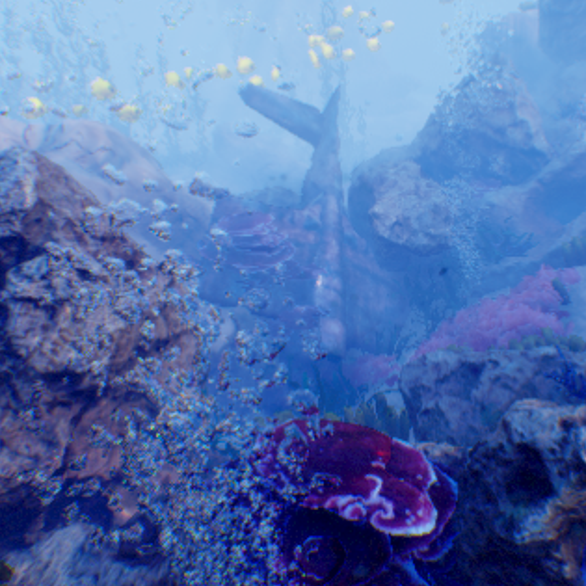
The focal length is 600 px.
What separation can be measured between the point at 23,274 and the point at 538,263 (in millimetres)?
10841

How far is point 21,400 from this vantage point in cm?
434

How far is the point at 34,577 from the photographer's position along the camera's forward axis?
12.3 feet

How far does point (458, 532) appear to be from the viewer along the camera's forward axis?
3.21 meters

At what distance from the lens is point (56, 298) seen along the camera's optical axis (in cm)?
437

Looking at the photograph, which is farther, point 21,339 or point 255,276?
point 255,276

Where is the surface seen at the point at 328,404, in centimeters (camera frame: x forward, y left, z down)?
(849, -55, 153)

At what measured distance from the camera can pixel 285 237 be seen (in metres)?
13.0

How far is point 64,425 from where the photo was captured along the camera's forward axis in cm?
444

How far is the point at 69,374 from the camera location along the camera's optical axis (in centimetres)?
437

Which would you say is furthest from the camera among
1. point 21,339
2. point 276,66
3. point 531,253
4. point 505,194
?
point 276,66

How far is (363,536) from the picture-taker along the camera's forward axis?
9.67ft

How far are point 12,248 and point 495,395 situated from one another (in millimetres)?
4332

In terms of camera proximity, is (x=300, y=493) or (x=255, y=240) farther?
(x=255, y=240)

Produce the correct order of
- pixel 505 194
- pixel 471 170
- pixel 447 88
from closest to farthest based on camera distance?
pixel 505 194 → pixel 471 170 → pixel 447 88

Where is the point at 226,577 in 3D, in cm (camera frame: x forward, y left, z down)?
(332, 31, 146)

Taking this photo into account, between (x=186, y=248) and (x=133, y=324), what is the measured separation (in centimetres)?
889

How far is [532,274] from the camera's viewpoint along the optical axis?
11.6 metres

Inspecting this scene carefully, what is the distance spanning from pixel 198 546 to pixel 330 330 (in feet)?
26.8

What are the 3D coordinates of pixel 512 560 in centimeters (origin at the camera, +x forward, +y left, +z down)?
(305, -115, 138)

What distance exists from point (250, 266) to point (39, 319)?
7583mm

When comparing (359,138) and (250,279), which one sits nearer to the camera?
(250,279)

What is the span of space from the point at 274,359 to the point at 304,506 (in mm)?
8563
